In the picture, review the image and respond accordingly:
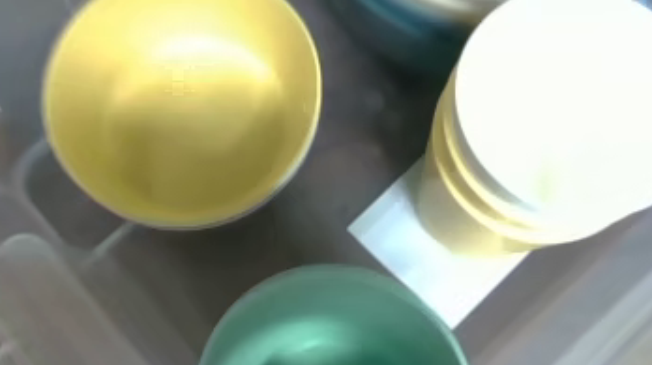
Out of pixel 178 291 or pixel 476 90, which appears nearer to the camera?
pixel 476 90

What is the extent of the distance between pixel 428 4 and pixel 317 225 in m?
0.12

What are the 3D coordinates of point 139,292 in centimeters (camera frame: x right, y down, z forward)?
(-9.5, 5.6, 29.7)

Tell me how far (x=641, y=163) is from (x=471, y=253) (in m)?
0.11

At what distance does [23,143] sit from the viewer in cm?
31.9

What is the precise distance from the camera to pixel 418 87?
0.34 meters

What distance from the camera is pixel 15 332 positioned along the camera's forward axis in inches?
11.34

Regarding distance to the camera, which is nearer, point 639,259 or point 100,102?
point 100,102

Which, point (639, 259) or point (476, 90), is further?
point (639, 259)

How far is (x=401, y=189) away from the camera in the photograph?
0.32 meters

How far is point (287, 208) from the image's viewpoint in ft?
1.03

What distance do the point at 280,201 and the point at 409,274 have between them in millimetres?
75

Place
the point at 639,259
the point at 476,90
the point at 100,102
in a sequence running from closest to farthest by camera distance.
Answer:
the point at 476,90, the point at 100,102, the point at 639,259

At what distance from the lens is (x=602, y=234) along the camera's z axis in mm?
320

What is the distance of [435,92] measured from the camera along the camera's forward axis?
33.7 centimetres

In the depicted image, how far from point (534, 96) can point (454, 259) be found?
0.12 m

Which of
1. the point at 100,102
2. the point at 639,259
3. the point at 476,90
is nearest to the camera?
the point at 476,90

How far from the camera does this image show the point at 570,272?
0.31m

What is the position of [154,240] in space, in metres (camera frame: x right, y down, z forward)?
(-0.089, 0.030, 0.306)

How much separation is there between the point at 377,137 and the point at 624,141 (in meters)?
0.15

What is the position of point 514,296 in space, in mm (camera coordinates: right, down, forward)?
(91, 57, 308)

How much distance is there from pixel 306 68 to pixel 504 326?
15.6 cm

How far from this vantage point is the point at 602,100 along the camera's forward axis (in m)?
0.20
